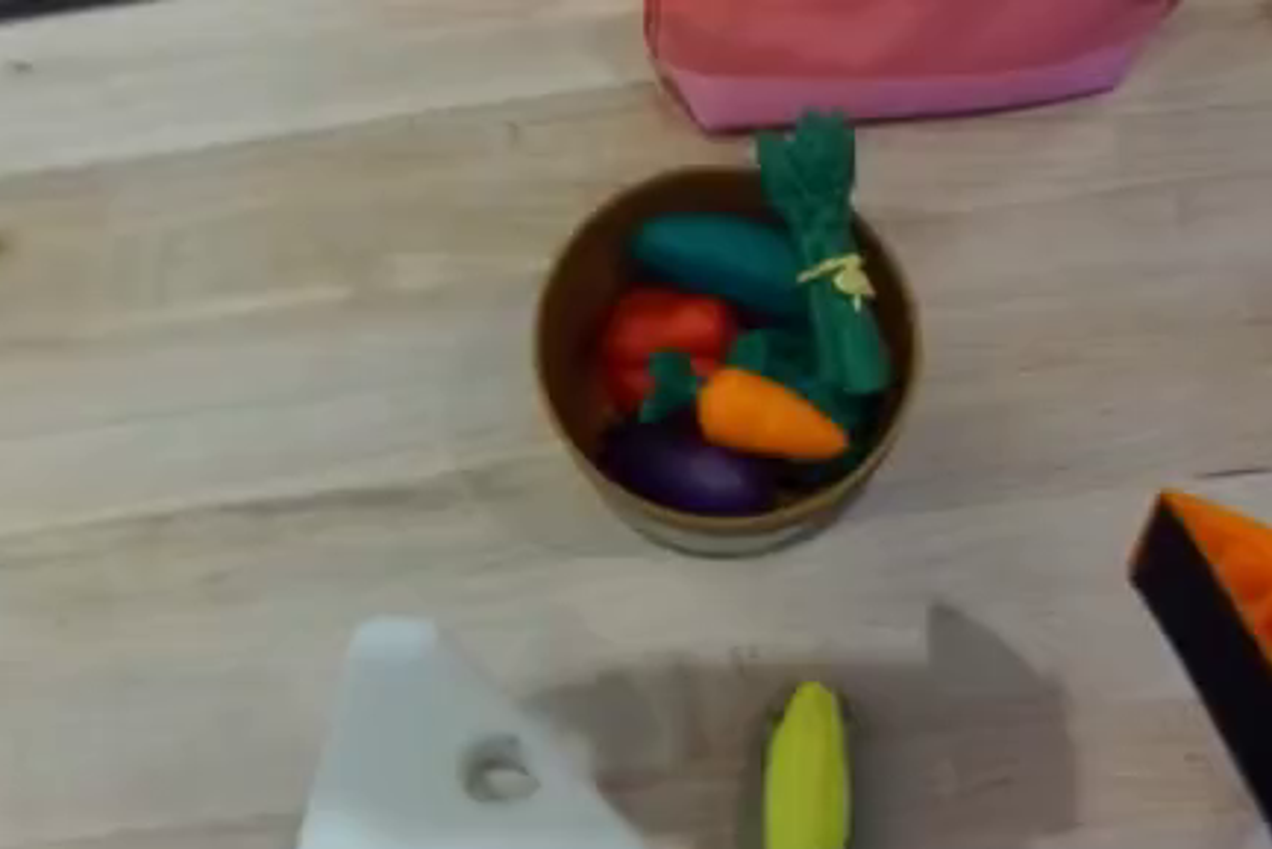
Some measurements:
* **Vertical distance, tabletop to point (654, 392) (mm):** 62
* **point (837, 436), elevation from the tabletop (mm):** 81
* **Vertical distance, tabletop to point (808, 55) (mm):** 59
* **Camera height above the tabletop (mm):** 459
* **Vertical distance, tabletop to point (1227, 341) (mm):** 0
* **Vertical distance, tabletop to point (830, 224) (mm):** 105
